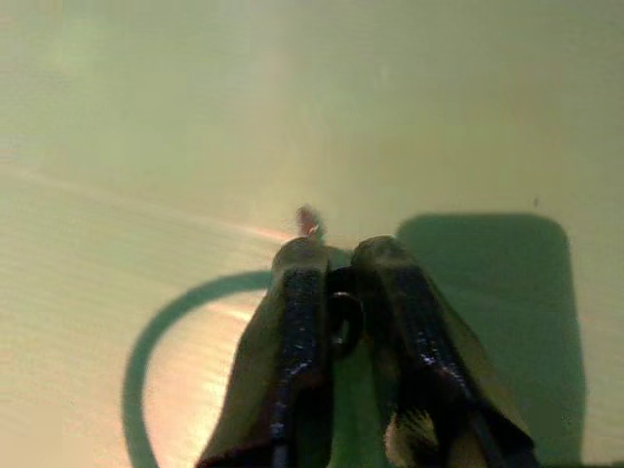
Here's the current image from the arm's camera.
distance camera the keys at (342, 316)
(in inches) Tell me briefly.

From the lens, the keys at (342, 316) is about 4.0 in away.

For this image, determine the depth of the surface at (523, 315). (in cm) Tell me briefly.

From the lens, the surface at (523, 315) is about 10.3 cm away.

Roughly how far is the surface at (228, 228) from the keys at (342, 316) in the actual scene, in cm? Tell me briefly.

The distance separating the surface at (228, 228) and the keys at (342, 316) is roughly 4.6 cm.

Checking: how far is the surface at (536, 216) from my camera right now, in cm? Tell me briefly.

Looking through the camera, the surface at (536, 216) is about 11.1 cm away.

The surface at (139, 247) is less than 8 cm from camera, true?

No.

